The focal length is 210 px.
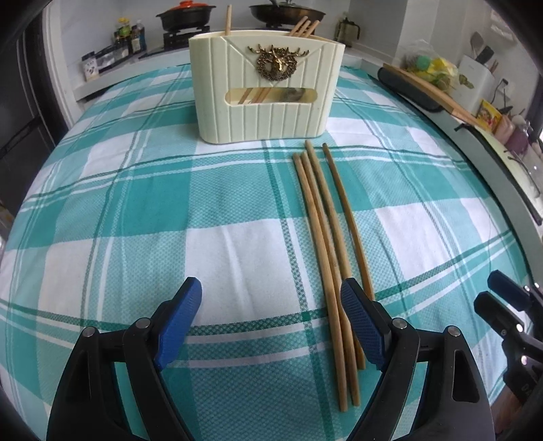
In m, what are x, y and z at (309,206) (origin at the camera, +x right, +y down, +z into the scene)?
(0.033, -0.016, 0.174)

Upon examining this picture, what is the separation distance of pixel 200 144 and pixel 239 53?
115 millimetres

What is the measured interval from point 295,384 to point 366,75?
2.594 feet

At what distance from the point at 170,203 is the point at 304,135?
169mm

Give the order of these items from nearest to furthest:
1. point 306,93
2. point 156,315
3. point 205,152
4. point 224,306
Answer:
point 156,315, point 224,306, point 306,93, point 205,152

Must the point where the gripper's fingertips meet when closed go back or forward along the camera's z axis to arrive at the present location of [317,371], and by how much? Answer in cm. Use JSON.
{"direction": "back", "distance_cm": 2.7}

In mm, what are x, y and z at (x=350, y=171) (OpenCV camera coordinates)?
(87, -58, 210)

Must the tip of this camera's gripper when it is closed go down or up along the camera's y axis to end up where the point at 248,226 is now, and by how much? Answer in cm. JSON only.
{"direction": "up", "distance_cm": 3.3}

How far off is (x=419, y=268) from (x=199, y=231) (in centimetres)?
19.1

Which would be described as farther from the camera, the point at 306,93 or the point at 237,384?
the point at 306,93

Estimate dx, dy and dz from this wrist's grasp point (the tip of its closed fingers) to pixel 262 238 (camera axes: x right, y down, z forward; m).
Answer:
(-0.005, -0.024, 0.025)

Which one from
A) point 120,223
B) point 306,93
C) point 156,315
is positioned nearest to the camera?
point 156,315

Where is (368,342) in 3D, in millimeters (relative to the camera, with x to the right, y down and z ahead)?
(43, 51, 73)

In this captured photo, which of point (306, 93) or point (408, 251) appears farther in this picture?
point (306, 93)

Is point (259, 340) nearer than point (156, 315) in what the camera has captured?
No

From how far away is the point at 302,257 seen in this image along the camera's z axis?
0.149 m

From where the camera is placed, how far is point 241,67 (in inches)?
5.94

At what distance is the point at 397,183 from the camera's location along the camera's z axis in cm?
20.8

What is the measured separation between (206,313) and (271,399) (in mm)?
69

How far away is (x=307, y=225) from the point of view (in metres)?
0.167

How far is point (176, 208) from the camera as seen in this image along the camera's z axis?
16.8 centimetres

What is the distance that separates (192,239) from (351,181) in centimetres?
16.1

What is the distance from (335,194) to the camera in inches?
7.42

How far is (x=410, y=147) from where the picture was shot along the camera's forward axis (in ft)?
0.863

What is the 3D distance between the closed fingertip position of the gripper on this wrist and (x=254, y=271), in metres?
0.015

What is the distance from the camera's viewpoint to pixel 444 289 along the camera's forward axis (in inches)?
5.36

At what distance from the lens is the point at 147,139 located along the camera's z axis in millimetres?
227
